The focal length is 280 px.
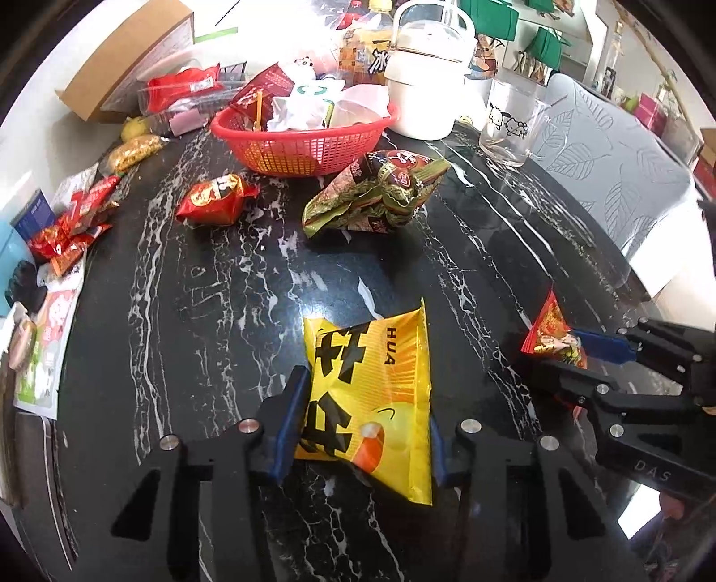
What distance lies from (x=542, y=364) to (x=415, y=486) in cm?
9.8

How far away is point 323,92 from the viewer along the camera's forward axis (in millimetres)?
215

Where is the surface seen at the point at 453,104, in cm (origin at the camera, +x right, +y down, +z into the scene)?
(11.7, -24.1, 25.6)

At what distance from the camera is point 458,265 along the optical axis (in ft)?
0.594

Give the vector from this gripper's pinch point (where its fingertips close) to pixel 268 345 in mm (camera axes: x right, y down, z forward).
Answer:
(-46, -12, 8)

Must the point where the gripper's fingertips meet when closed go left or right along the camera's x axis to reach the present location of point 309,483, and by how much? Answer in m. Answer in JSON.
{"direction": "left", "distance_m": 0.021}

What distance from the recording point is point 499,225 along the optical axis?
213mm

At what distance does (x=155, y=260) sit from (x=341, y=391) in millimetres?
173

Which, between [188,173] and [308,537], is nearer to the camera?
[308,537]

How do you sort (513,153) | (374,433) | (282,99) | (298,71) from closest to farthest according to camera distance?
(374,433)
(282,99)
(513,153)
(298,71)

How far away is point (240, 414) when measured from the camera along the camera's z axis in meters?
0.117

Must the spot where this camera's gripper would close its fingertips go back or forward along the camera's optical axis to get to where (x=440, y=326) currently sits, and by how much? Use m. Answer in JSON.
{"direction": "forward", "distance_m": 0.022}

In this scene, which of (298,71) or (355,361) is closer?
(355,361)

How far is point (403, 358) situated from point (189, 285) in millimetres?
144

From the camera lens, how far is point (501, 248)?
0.196 metres

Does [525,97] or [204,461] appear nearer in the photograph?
[204,461]

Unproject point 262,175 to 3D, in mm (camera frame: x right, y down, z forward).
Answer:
(-89, -121, 229)

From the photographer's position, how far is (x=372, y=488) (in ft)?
0.338

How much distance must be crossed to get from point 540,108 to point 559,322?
272mm

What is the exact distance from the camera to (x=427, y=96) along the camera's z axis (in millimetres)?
238

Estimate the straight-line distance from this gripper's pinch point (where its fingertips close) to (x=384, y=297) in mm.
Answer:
51

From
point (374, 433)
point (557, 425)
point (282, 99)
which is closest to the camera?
point (374, 433)

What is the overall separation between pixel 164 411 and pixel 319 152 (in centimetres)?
20.3

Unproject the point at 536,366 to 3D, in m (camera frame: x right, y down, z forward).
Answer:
(0.099, 0.035, 0.125)

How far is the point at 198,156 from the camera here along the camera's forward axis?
0.850 feet

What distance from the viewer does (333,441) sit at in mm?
92

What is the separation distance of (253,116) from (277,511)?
0.312 metres
